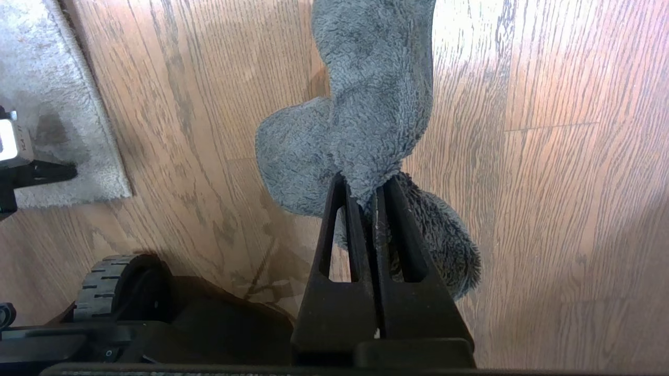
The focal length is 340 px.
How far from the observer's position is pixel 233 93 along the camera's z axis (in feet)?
1.433

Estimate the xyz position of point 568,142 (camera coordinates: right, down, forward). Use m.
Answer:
(0.326, -0.059, 0.462)

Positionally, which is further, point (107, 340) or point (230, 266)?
point (230, 266)

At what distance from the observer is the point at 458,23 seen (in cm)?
40.4

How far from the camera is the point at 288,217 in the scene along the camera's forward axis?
508 millimetres

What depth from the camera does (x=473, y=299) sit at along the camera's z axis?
0.572m

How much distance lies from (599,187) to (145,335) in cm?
63.0

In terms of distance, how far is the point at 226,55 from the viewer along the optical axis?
41.9cm

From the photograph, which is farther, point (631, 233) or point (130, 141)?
point (631, 233)

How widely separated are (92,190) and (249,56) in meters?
0.296

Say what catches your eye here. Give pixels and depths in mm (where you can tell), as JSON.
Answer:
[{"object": "dark grey cloth", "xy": [377, 78]}, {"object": "ribbed wheel", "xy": [104, 279], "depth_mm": 438}]

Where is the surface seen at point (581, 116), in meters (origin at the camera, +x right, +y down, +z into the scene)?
(0.334, -0.093, 0.448)

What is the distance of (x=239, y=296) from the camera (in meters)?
0.565

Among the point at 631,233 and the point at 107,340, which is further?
the point at 631,233

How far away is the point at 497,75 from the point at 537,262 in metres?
0.313

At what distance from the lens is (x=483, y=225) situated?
1.683ft

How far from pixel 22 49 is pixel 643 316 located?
102.0 cm

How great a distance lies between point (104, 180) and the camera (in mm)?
469
